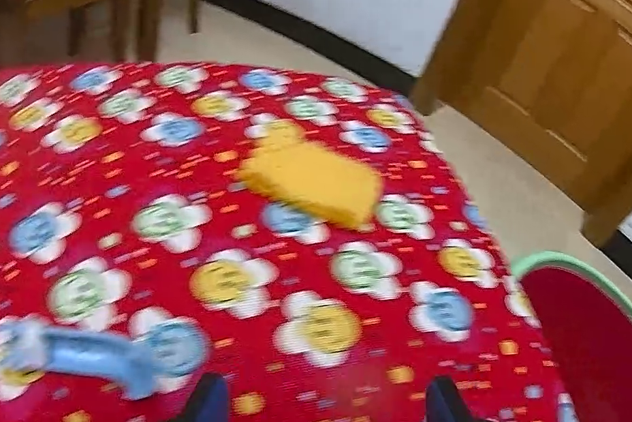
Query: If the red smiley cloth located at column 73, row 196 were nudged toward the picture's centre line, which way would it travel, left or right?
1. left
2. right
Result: 2
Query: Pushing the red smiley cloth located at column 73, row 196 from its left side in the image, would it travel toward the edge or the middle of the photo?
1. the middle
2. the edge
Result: 1
